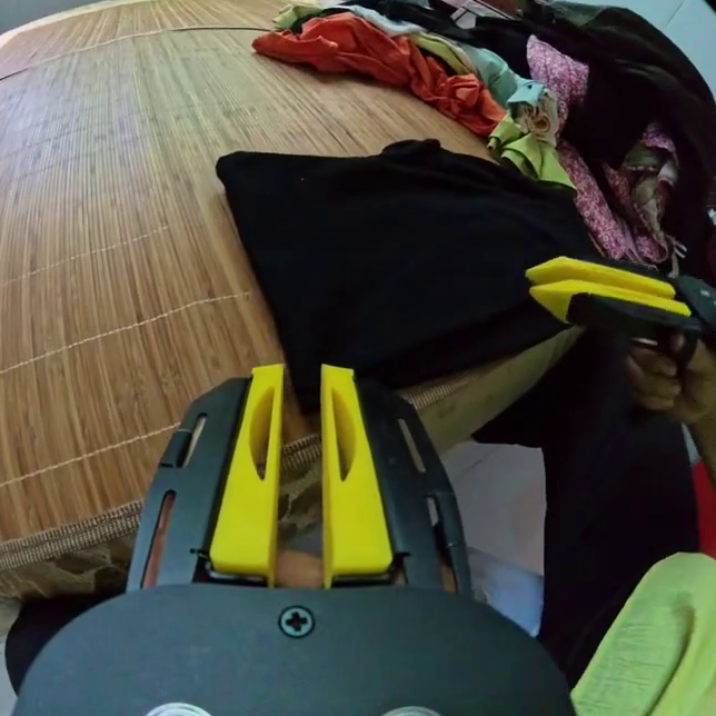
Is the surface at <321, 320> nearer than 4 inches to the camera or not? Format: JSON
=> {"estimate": false}
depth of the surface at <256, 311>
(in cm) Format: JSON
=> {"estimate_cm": 20.3}
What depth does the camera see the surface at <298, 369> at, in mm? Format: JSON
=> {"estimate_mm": 190}
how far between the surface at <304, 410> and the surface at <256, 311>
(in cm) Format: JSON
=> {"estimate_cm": 7.5}
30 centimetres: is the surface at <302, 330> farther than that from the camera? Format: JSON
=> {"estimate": false}
